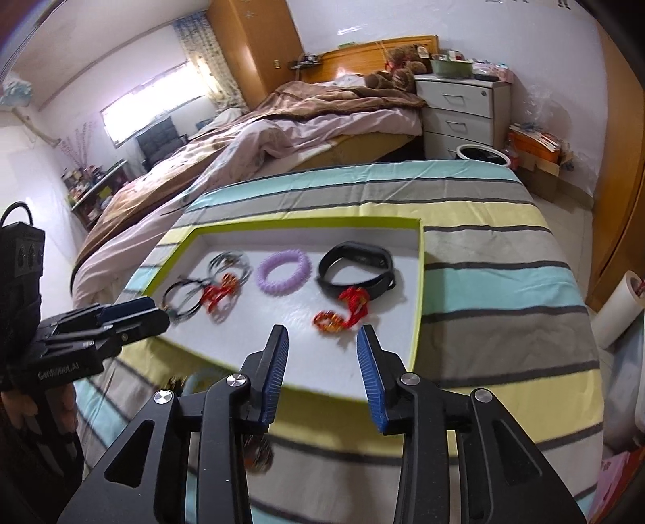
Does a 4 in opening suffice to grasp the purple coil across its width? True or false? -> true
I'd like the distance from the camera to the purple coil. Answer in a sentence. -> The camera is 8.6 in from the purple coil.
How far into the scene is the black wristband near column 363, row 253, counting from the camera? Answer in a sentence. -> I'd estimate 8.2 in.
